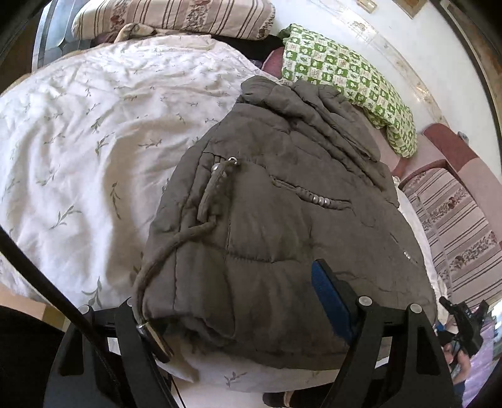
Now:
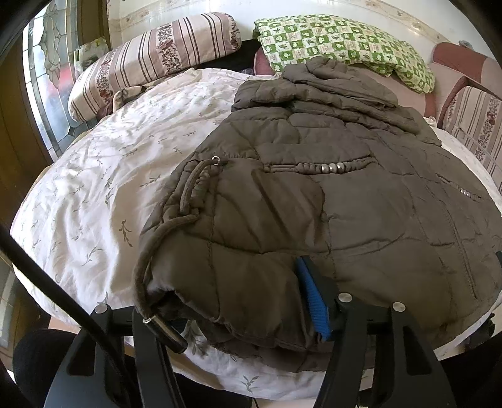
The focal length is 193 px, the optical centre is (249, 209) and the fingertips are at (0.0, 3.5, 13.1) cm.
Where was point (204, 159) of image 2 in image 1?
[220, 155]
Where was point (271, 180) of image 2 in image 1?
[276, 195]
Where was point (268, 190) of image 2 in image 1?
[273, 204]
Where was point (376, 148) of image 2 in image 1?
[353, 194]
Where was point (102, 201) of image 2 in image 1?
[89, 145]
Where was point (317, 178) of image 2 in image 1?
[308, 205]
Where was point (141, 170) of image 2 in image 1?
[143, 126]
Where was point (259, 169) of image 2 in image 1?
[267, 180]
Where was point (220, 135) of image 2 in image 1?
[236, 131]
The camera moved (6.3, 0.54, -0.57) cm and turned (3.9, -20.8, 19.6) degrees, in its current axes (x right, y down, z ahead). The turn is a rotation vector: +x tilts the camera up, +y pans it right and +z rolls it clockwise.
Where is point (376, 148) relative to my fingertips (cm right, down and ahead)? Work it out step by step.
Same point in image 1: (353, 194)
Lens distortion: too large to triangulate
Depth by eye ≈ 20.7 cm
Right of the camera ≈ 16.9 cm
Down from the camera ≈ -8.2 cm
Offset = (right, down, depth) − fingertips = (16.9, -8.2, 20.7) − (0.0, 3.5, 13.1) = (16.9, -11.7, 7.6) cm
Would closing now pinch that exact spot? no
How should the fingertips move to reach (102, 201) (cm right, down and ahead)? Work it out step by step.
Same point in image 1: (89, 145)
Lens distortion: noticeable, but triangulation still works here
With the camera's turn undone = (89, 145) rotated by (-3.9, 20.8, -19.6) degrees = (176, 205)
Disparity in x = 176 − 102 = 74 px
Pixels from centre = 176 − 249 = -73 px
Depth = (focal length × move right − pixels from centre × move ahead) / disparity = (193 × 6.3 − (-73) × (-0.57)) / 74 = (1215.9 − 41.61) / 74 = 1174.29 / 74 = 15.9 cm
Right of the camera ≈ -15.5 cm
Down from the camera ≈ -0.9 cm
Offset = (right, down, depth) − fingertips = (-15.5, -0.9, 15.9) − (0.0, 3.5, 13.1) = (-15.5, -4.4, 2.8) cm
Would closing now pinch that exact spot? no
